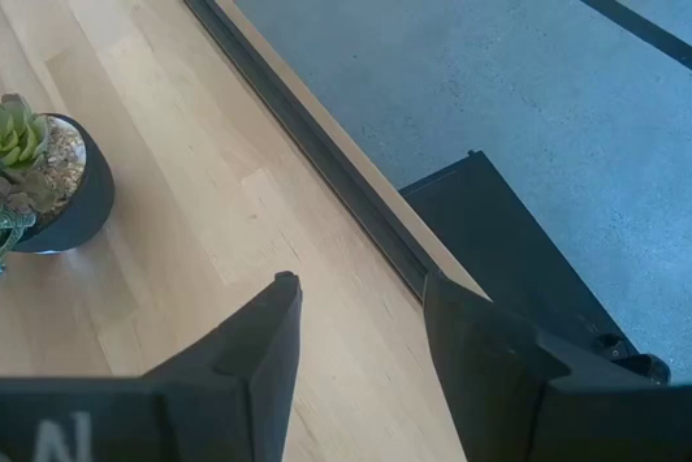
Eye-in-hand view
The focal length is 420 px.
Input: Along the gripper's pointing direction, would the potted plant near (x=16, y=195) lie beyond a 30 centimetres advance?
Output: no
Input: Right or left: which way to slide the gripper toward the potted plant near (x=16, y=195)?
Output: left
